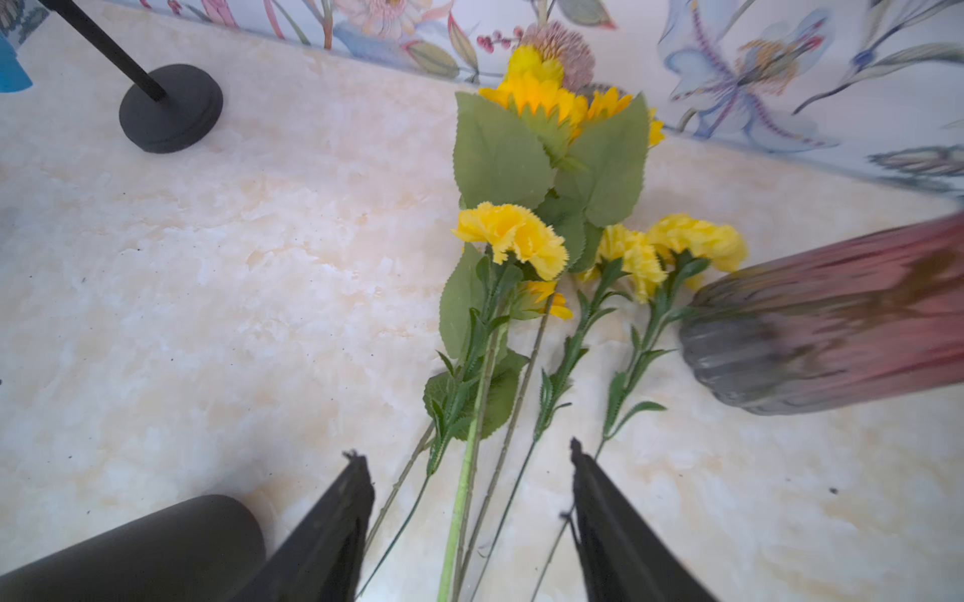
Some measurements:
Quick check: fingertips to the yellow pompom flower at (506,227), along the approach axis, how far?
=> 12.6 cm.
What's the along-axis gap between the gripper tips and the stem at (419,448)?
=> 13.2 cm.
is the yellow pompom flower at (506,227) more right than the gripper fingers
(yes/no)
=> Yes.
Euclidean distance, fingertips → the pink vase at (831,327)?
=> 22.9 cm.
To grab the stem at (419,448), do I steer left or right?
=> Left.
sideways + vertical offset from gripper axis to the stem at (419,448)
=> Left 4.4 cm, down 14.7 cm.
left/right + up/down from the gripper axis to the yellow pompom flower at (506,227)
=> Right 1.9 cm, up 3.1 cm.
